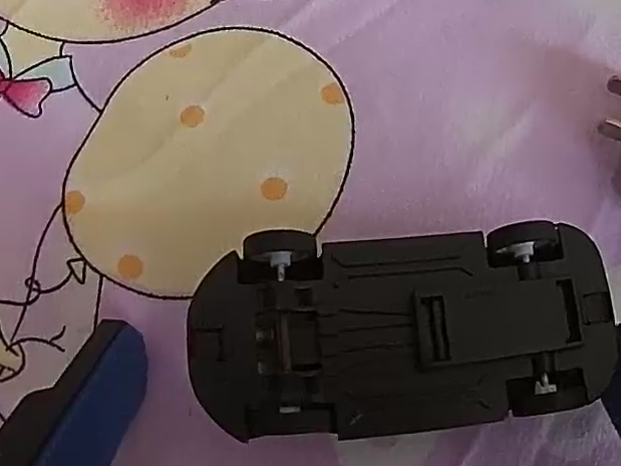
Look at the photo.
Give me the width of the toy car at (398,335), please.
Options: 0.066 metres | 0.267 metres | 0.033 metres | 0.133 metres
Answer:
0.033 metres
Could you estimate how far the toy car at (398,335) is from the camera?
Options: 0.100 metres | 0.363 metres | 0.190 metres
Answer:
0.100 metres
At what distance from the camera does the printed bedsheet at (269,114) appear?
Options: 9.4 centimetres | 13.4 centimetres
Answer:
13.4 centimetres
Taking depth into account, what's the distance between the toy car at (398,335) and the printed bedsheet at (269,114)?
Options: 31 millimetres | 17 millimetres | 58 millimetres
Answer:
58 millimetres
